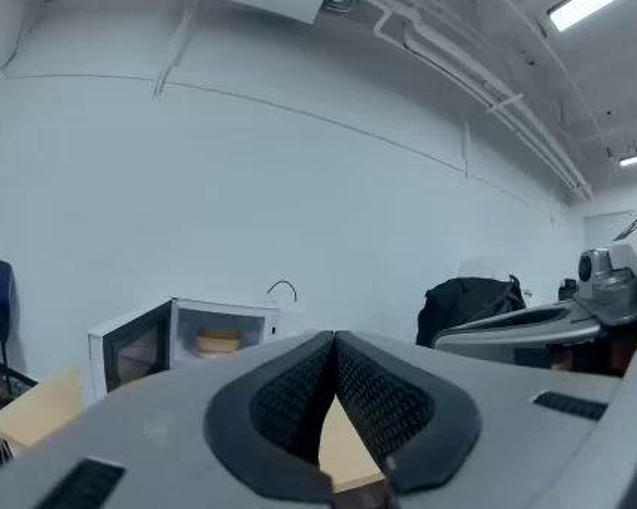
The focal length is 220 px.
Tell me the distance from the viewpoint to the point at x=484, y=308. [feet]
2.5 ft
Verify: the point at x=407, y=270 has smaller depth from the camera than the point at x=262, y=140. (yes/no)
no
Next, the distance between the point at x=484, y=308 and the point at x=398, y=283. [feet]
2.4 ft
